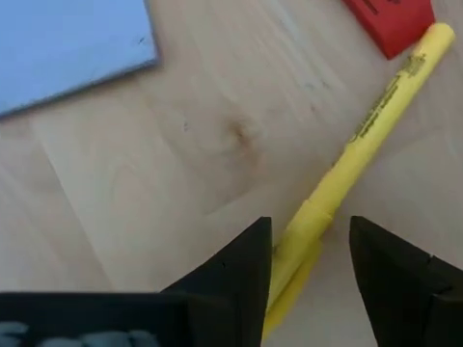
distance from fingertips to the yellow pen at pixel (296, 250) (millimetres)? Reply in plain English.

The distance separating the yellow pen at pixel (296, 250) from the fingertips is 10 mm.

